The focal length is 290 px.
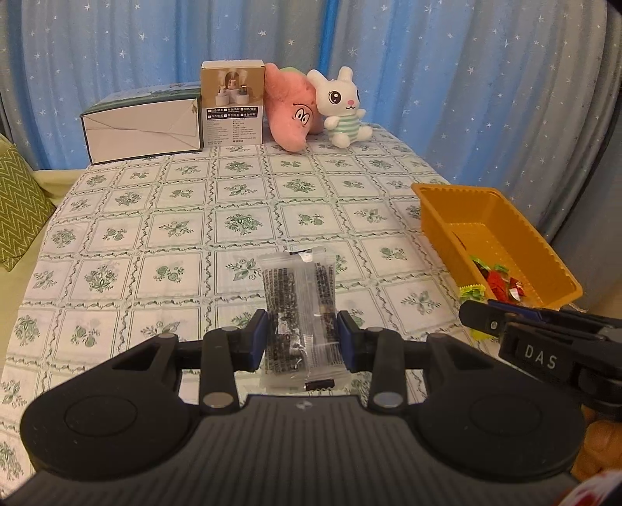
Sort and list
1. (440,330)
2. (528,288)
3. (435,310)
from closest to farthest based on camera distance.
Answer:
1. (440,330)
2. (435,310)
3. (528,288)

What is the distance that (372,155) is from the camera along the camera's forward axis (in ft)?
2.083

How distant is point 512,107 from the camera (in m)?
0.775

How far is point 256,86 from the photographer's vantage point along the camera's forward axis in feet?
1.754

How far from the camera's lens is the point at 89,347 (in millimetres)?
242

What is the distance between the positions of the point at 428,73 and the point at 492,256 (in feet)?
2.157

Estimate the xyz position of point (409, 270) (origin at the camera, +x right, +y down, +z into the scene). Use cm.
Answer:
(14.4, 3.3, 37.9)

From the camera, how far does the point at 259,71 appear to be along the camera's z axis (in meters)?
0.513

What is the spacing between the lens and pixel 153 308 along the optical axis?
11.65 inches

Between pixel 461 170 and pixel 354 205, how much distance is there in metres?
0.711

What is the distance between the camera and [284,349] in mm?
145

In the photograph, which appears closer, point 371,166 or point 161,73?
point 371,166

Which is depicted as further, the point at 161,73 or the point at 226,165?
the point at 161,73

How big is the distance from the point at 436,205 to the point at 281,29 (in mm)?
622

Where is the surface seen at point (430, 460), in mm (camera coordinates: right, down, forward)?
(24, 40, 40)

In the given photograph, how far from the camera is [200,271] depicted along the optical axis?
0.345m

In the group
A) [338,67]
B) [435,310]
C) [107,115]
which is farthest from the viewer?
[338,67]

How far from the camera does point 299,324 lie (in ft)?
0.488

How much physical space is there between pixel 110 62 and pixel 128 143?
0.503 m

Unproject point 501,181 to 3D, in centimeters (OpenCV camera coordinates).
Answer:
(83.9, -27.3, 100.2)

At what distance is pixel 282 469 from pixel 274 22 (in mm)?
896

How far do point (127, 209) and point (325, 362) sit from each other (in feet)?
1.378
